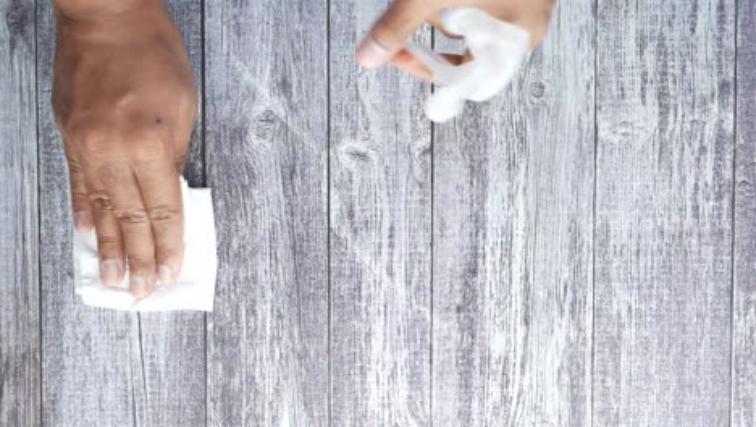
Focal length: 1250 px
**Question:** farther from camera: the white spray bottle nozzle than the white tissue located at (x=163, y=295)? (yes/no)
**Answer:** No

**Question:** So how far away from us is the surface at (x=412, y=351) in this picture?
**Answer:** 107.5 centimeters

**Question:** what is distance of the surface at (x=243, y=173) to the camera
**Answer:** 106.8 centimeters

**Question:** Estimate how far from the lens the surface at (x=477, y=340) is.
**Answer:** 107.5 centimeters

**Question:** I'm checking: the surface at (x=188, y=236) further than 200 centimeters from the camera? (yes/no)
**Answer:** No

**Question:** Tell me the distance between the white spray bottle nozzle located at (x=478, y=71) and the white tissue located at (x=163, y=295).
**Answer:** 36.3 centimeters

